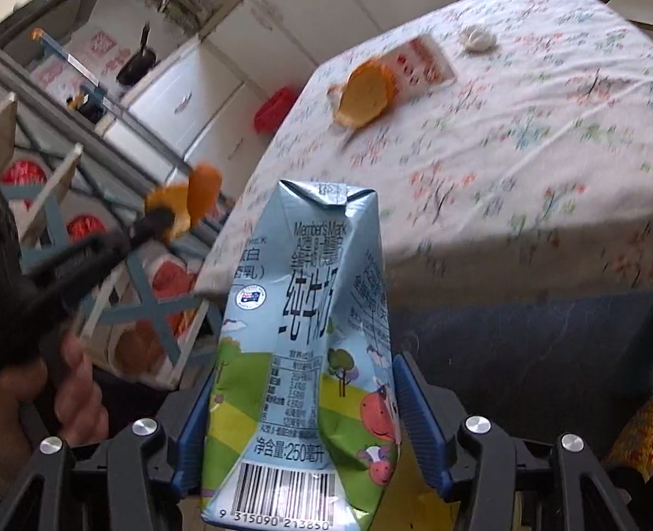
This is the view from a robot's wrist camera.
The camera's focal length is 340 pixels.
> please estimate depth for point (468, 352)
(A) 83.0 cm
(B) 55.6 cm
B
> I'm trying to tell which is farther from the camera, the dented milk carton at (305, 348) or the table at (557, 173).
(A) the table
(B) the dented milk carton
A
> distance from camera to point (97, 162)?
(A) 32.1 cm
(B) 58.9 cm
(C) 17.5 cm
B
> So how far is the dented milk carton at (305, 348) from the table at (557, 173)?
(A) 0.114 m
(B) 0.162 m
B
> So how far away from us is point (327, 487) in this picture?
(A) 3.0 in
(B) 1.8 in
A
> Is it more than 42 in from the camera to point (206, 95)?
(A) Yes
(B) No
A
